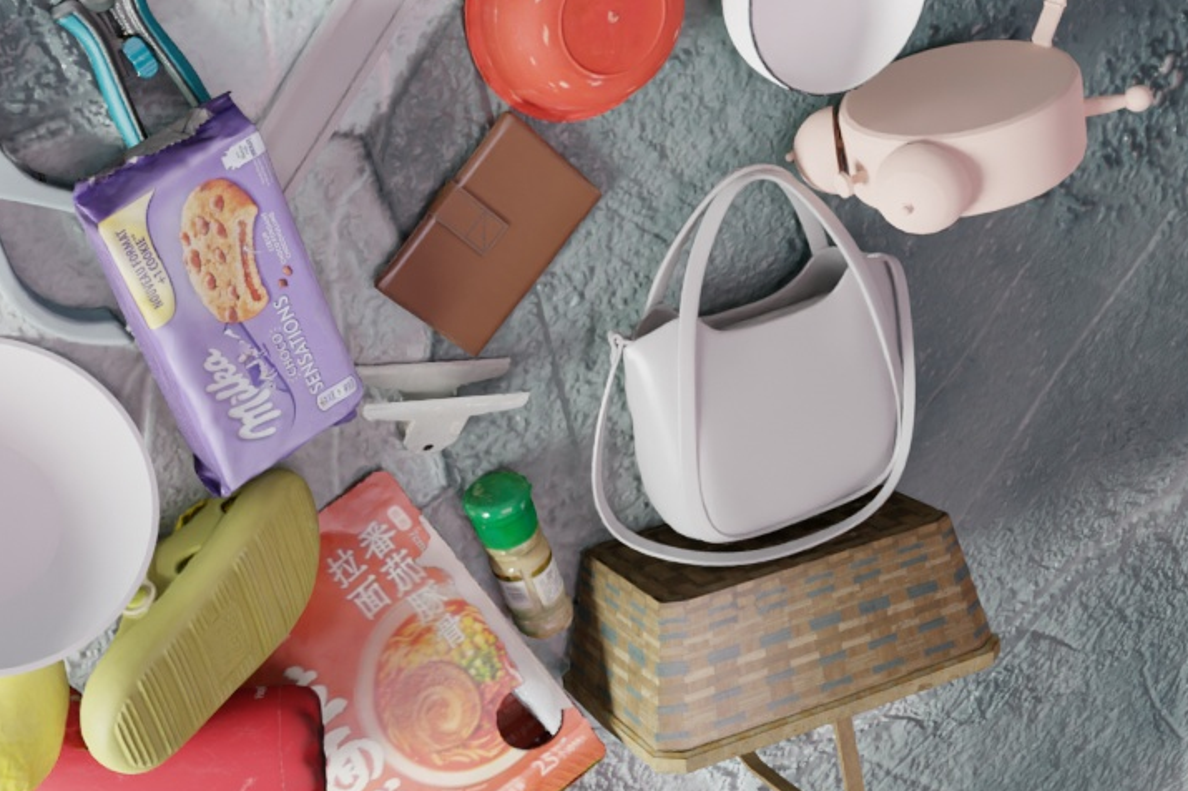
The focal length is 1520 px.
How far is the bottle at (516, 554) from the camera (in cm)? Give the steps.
Endpoints: (487, 472), (546, 639)
Physical size ≈ 10.9 cm
Apparent size = √((546 − 487)² + (639 − 472)²) = 177 px
Distance = focal length × physical size ÷ apparent size = 1520 × 10.9 ÷ 177 = 93.6 cm
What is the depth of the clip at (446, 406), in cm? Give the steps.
Endpoints: (362, 407), (529, 398)
Physical size ≈ 9.6 cm
Apparent size = √((529 − 362)² + (407 − 398)²) = 167 px
Distance = focal length × physical size ÷ apparent size = 1520 × 9.6 ÷ 167 = 87.4 cm
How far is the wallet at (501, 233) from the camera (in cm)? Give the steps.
Endpoints: (549, 143), (416, 318)
Physical size ≈ 12.3 cm
Apparent size = √((549 − 416)² + (318 − 143)²) = 220 px
Distance = focal length × physical size ÷ apparent size = 1520 × 12.3 ÷ 220 = 85.0 cm
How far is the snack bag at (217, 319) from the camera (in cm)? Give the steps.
Endpoints: (137, 147), (278, 463)
Physical size ≈ 17.4 cm
Apparent size = √((278 − 137)² + (463 − 147)²) = 346 px
Distance = focal length × physical size ÷ apparent size = 1520 × 17.4 ÷ 346 = 76.4 cm
